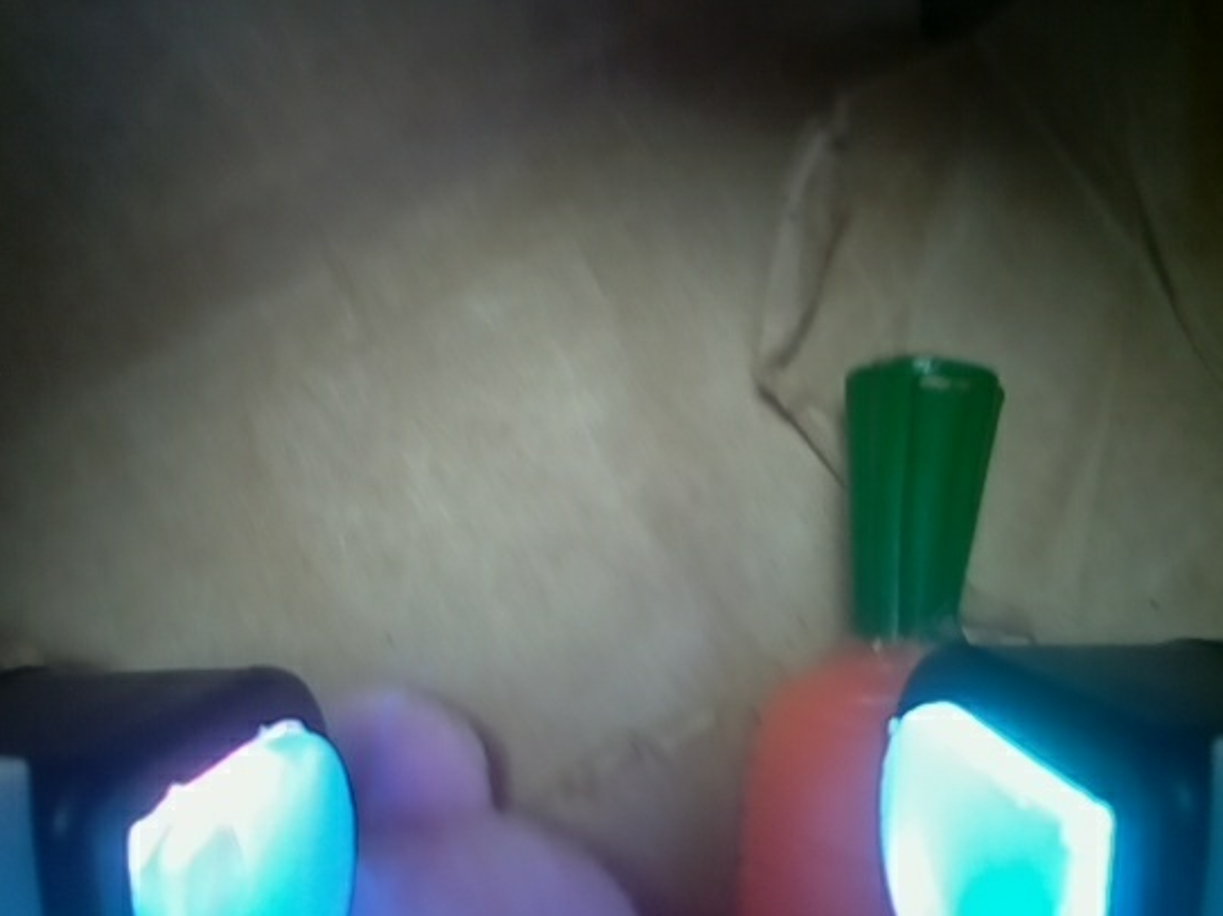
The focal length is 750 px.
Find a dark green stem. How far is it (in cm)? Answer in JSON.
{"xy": [921, 495], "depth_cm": 9.1}
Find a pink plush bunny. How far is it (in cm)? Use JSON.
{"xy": [472, 856], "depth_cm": 8.5}
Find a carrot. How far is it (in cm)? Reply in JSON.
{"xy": [822, 808], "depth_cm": 8.6}
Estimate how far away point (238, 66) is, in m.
0.090
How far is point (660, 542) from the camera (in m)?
0.092
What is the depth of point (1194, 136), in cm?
9.4
